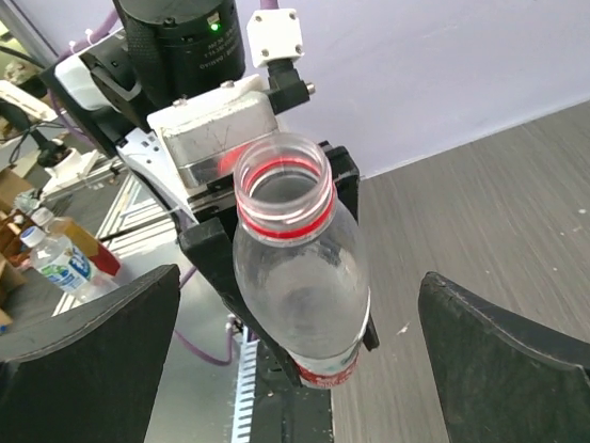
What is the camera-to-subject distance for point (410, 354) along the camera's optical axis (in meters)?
0.476

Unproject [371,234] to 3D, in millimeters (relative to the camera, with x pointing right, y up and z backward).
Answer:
(118, -20, -639)

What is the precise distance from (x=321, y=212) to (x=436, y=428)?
0.374 meters

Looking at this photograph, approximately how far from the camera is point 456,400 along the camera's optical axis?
0.108m

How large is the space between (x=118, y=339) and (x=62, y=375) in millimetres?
23

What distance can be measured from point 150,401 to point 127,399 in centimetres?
1.8

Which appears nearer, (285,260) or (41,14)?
(285,260)

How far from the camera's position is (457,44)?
0.658 meters

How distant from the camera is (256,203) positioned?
0.128 m

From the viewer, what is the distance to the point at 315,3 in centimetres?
62.4

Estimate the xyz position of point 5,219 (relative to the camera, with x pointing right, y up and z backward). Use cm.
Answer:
(-217.4, 1.6, -316.2)

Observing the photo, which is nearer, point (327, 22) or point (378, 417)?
point (378, 417)

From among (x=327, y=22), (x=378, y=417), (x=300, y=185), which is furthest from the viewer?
(x=327, y=22)

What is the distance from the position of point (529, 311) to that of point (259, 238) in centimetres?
42.4

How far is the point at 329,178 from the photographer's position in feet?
0.424

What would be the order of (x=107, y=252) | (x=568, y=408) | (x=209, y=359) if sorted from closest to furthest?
(x=568, y=408) → (x=209, y=359) → (x=107, y=252)

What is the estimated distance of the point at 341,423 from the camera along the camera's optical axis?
45.3cm

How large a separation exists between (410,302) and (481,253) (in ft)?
0.370

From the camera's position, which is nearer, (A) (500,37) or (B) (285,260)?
(B) (285,260)

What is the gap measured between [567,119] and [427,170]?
0.223 m

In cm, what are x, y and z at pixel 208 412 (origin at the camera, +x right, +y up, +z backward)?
(-11.1, -24.6, -53.5)

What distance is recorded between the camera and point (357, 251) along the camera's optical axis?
0.164 m

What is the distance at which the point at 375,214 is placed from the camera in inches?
26.29
